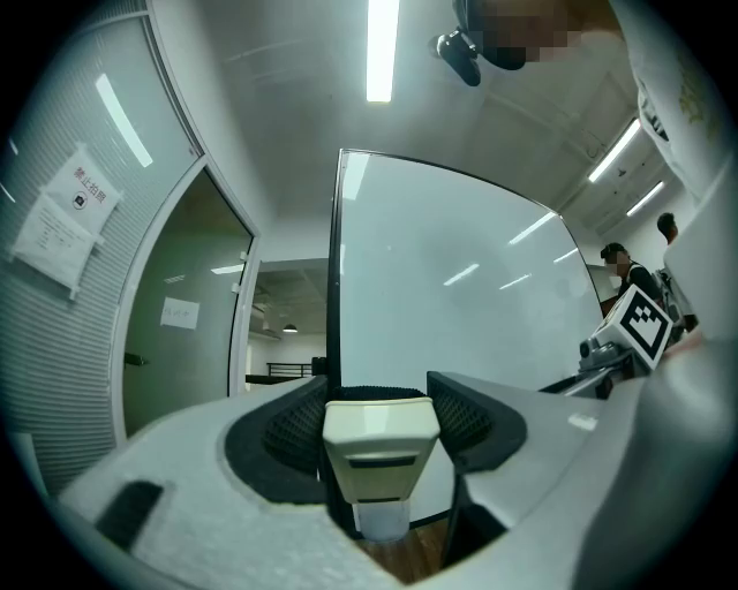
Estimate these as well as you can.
Query: How far back from the lens is the spot at (234, 182)? Round it.
Result: 1.1 meters
Query: quick check: the cream eraser at (381, 444) or the spot at (288, 285) closer to cam?
Result: The cream eraser at (381, 444)
Query: Given 0.05 meters, is the spot at (390, 410) nearer the camera than that? Yes or no?
Result: No
Query: What distance separates the spot at (378, 144) from the camera? Round it.
Result: 1.7 meters
Query: Who is nearer to the camera, the spot at (461, 218) or the spot at (268, 288)?
Result: The spot at (461, 218)
Query: Is the spot at (321, 235) nearer than 1.1 meters to the camera or not? Yes or no?
Result: No
Query: Distance, the spot at (234, 182) to the spot at (288, 285)? Round it.
Result: 3.0 meters
